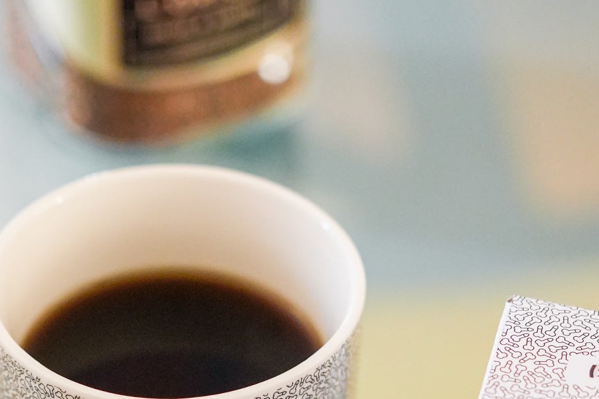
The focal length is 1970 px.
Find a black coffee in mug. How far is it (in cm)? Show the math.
Pixel: (171, 336)
Endpoints: (25, 339), (317, 333)
Span in pixels = √((317 − 25)² + (339 − 333)²) = 292 px
Physical span ≈ 7.0 cm
Distance from the camera = focal length × physical span ÷ span in pixels = 1970 × 7.0 ÷ 292 = 47.2 cm
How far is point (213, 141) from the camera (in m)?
0.625
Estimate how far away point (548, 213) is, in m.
0.594
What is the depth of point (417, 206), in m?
0.600
